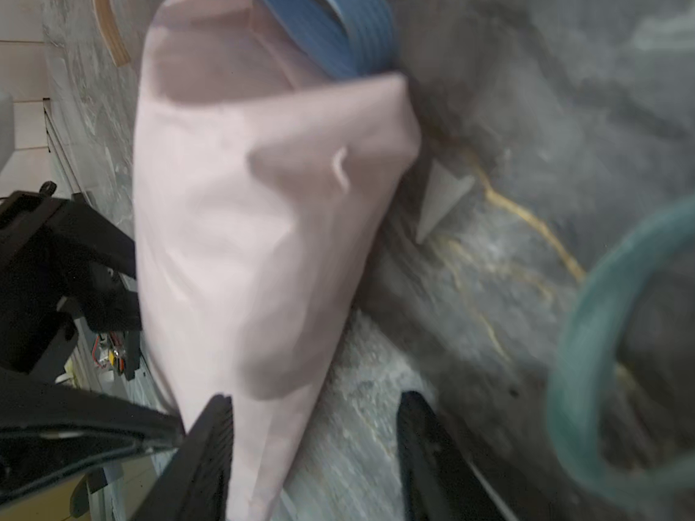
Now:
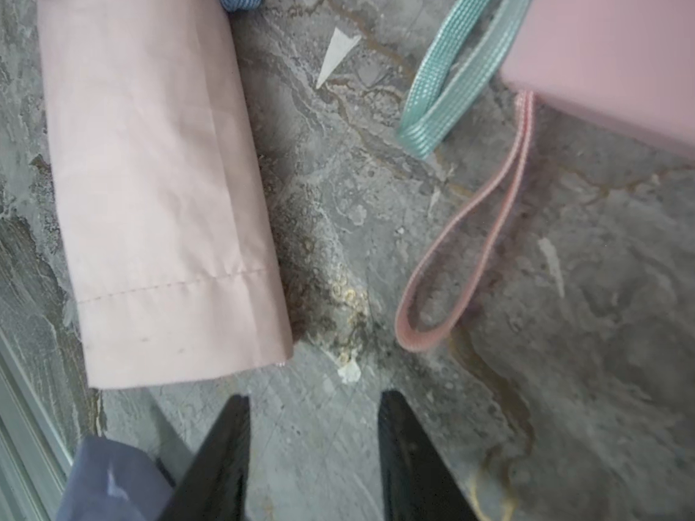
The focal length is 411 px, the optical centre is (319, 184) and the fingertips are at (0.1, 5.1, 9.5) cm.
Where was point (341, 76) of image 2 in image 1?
[450, 234]
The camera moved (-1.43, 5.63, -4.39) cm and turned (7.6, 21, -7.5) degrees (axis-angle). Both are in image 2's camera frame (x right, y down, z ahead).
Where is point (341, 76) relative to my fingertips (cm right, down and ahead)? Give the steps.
Same point in image 1: (450, 234)
Lens distortion: small
Corrected for the turn = (450, 234) rotated by (-7.6, -21, 7.5) degrees = (286, 294)
Parallax in y = 294 - 76 = 218 px
Pixels from centre = 294 - 184 = 110 px
Depth = (focal length * move down - pixels from centre * move ahead) / parallax = (411 * 5.63 - 110 * (-4.39)) / 218 = (2313.93 - (-482.9)) / 218 = 2796.83 / 218 = 12.8 cm
Right of the camera: about 0.7 cm
Down from the camera: about -3.1 cm
From the fingertips = (right, down, depth) - fingertips = (0.7, -3.1, 12.8) - (0.1, 5.1, 9.5) = (0.6, -8.2, 3.3) cm
Between the fingers? no
